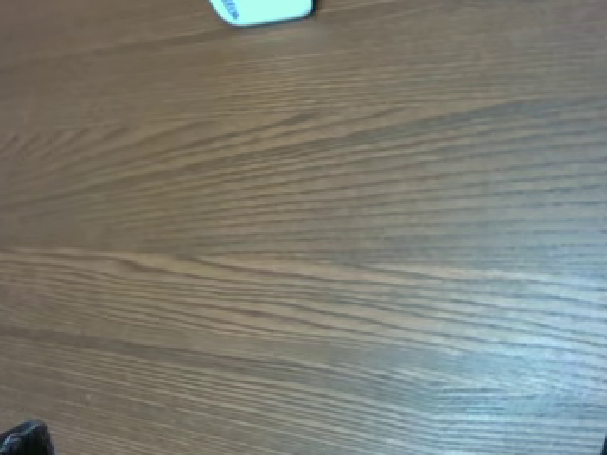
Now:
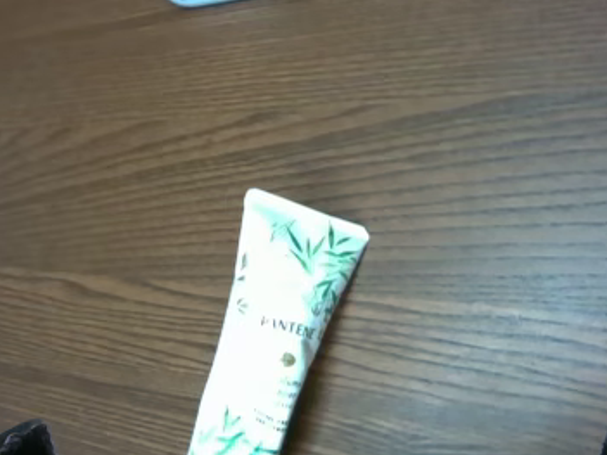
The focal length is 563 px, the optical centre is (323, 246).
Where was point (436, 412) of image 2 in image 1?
[455, 361]
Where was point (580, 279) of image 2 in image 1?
[578, 248]
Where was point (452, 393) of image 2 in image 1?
[469, 345]
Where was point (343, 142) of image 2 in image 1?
[375, 138]
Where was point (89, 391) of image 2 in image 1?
[139, 354]
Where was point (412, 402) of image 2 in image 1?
[434, 353]
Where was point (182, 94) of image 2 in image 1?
[232, 99]
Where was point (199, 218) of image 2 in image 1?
[246, 203]
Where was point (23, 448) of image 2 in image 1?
on the gripper
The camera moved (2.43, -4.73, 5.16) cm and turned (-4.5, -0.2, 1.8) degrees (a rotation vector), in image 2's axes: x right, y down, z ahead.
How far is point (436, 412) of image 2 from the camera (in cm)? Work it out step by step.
Same point in image 1: (455, 361)
Lens distortion: small
Without the rotation = (455, 361) rotated by (4.5, 0.2, -1.8) degrees = (458, 311)
Shift in y = 311 - 412 = -101 px
Pixels from centre = 311 - 246 = 65 px
Depth = (focal length × move down - pixels from centre × move ahead) / shift = (563 × (-4.73) - 65 × 5.16) / (-101) = (-2662.99 - 335.4) / (-101) = -2998.39 / (-101) = 29.7 cm
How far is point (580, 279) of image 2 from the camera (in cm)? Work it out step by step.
Same point in image 1: (578, 248)
Lens distortion: small
Without the rotation = (578, 248) rotated by (4.5, 0.2, -1.8) degrees = (580, 196)
Shift in y = 196 - 279 = -83 px
Pixels from centre = 196 - 246 = -50 px
Depth = (focal length × move down - pixels from centre × move ahead) / shift = (563 × (-4.73) - (-50) × 5.16) / (-83) = (-2662.99 - (-258)) / (-83) = -2404.99 / (-83) = 29.0 cm
